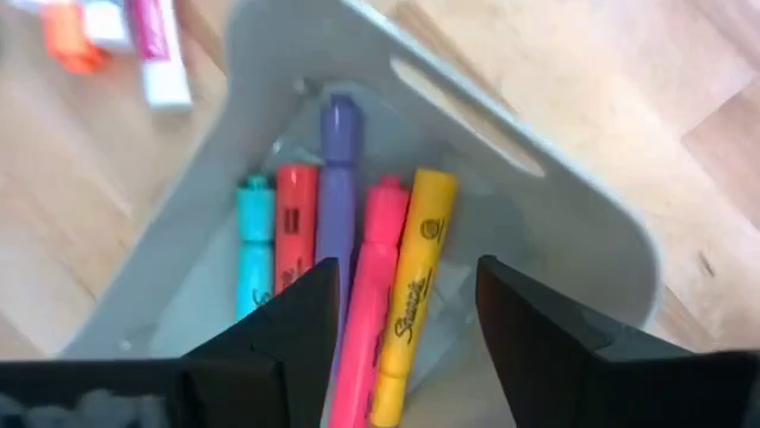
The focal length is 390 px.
Pushing the light-blue marker near x=254, y=194 leftward: does that bring it nearer the image centre?
no

Which way, right or left in the image, would the yellow marker near x=434, y=192 be shoved if the light-blue marker near x=254, y=194 were pushed straight into it?
right

If the robot collected items in top-down order as shown in the photo, which of the purple marker near x=341, y=114 or the light-blue marker near x=254, y=194 would be collected later?
the light-blue marker

